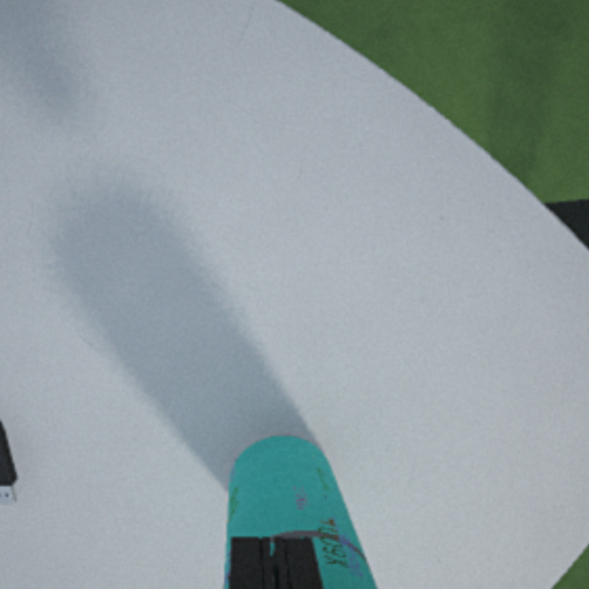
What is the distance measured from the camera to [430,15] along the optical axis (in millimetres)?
884

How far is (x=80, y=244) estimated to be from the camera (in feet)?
0.755

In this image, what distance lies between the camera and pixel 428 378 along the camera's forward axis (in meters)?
0.255

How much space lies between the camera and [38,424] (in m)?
0.237

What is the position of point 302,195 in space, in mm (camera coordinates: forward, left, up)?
(239, -4, 46)

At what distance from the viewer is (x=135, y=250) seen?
0.766 ft

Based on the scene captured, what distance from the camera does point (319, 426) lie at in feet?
0.826

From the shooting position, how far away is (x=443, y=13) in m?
0.886

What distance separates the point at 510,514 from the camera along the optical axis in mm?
271

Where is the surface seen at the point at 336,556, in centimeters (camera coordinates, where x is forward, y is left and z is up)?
(14.5, -1.5, -8.1)

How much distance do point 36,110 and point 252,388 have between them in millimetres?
177
